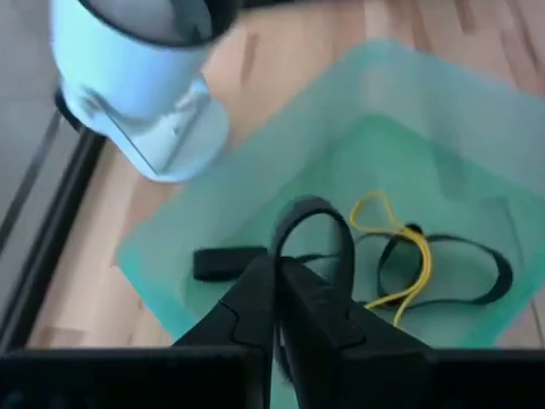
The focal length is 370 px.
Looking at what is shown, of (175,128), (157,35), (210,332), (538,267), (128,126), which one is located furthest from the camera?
(175,128)

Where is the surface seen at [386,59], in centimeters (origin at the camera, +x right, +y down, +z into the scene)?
(10.9, -14.0, 36.4)

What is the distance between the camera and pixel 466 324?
0.769ft

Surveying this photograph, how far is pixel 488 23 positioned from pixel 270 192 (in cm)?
26.8

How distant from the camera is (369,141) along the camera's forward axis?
31.7 cm

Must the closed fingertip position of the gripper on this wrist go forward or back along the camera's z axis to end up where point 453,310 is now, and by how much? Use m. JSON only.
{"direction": "forward", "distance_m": 0.129}

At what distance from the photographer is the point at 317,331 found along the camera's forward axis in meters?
0.068

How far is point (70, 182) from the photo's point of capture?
13.08 inches

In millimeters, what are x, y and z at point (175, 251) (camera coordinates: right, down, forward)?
(-80, 39, 295)

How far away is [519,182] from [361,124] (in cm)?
12.4

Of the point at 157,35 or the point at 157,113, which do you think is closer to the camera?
the point at 157,35

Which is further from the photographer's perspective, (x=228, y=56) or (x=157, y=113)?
(x=228, y=56)

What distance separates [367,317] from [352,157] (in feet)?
0.835

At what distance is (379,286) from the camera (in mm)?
252

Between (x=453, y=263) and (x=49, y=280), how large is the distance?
1.036 feet

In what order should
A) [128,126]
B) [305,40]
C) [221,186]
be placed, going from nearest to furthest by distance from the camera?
[128,126]
[221,186]
[305,40]

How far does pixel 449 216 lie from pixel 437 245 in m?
0.025

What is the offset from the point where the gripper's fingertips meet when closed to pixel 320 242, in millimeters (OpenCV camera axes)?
(34, 8, 167)

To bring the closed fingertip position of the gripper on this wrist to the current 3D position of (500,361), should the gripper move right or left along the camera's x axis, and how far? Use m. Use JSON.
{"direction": "right", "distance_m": 0.020}

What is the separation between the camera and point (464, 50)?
0.352 metres

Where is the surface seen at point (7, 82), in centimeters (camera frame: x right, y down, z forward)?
(-148.4, -68.5, 193.1)

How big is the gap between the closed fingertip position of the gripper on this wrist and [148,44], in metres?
0.150

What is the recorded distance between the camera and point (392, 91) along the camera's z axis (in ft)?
1.119

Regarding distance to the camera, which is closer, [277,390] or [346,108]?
[277,390]

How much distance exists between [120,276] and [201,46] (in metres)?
0.192

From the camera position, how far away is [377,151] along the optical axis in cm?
31.0

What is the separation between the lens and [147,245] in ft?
0.994
